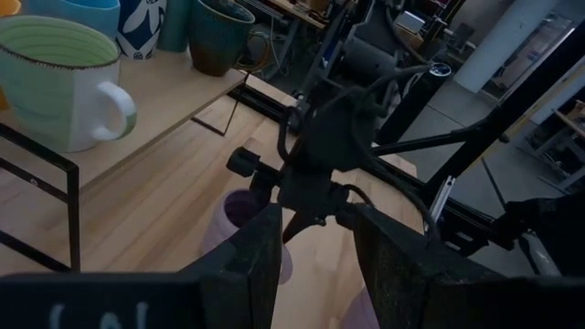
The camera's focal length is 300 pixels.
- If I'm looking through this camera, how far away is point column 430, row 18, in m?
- 3.377 meters
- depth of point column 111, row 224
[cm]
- 40.9 centimeters
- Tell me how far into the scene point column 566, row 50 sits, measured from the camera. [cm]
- 53.6 centimeters
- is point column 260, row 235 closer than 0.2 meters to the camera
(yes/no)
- yes
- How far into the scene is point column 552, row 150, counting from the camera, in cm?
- 447.2 centimeters
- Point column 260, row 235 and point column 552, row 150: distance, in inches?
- 232.9 inches
